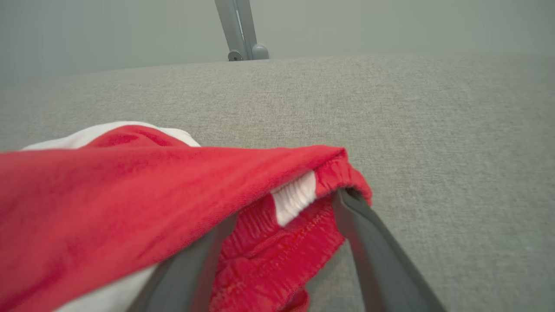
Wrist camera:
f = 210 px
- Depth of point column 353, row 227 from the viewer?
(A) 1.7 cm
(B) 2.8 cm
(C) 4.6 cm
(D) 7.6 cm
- (D)
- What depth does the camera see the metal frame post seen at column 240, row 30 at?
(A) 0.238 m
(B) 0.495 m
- (B)
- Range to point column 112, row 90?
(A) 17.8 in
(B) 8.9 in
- (B)
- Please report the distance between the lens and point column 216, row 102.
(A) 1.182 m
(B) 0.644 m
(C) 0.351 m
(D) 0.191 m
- (D)
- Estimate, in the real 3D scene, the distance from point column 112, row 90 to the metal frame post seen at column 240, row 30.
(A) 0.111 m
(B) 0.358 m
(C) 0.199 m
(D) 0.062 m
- (B)
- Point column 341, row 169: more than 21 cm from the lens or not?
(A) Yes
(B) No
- (B)
